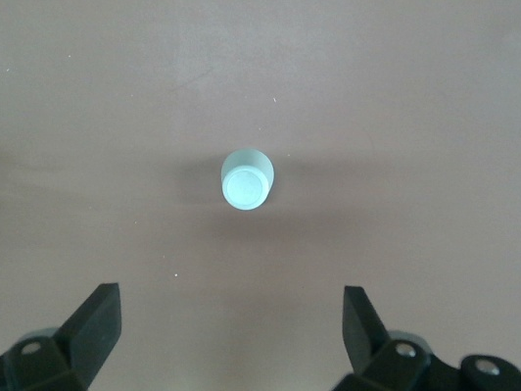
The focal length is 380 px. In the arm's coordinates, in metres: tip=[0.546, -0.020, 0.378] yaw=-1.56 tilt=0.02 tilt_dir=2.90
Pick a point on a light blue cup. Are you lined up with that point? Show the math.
Light blue cup: pixel (246, 170)
Where the gripper would land: (250, 174)
Offset right in the picture ≈ -0.006 m
Offset up in the picture ≈ 0.006 m
Picture right, in the arm's axes = (cos(yaw), sin(yaw)) = (cos(-1.56), sin(-1.56)) = (0.011, -1.000)
Picture up, in the arm's axes = (-sin(yaw), cos(yaw)) = (1.000, 0.011)
Move = offset right · picture right + offset up · picture up = -0.006 · (0.011, -1.000) + 0.006 · (1.000, 0.011) = (0.006, 0.006) m
New position = tip + move = (0.546, -0.020) + (0.006, 0.006) = (0.552, -0.014) m
Distance to move = √(0.006² + 0.006²) = 0.008 m
Lined up (within 0.02 m)? 0.008 < 0.02, so yes
